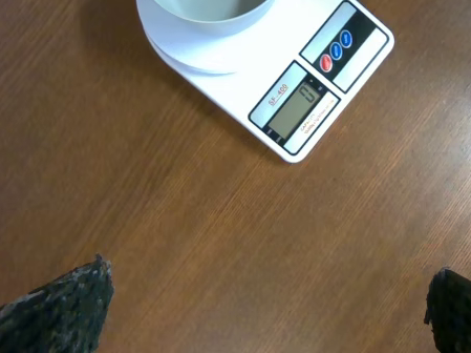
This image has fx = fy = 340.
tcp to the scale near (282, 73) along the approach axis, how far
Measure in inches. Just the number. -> 9.4
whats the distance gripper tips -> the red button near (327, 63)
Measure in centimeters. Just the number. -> 25.0
